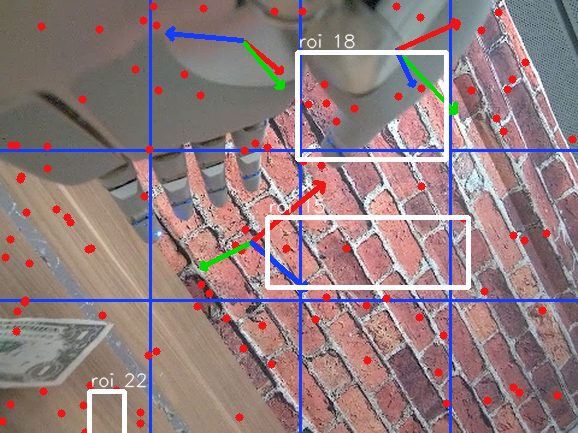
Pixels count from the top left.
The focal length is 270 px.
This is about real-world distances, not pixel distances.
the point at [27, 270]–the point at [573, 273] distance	102.4 cm.
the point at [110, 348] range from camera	22.0 cm.
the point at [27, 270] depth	18.3 cm.
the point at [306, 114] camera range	51.0 cm.
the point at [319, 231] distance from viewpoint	53.7 cm.
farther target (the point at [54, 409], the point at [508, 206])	The point at [508, 206].
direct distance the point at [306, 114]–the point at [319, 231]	20.8 cm.
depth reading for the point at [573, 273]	71.4 cm.
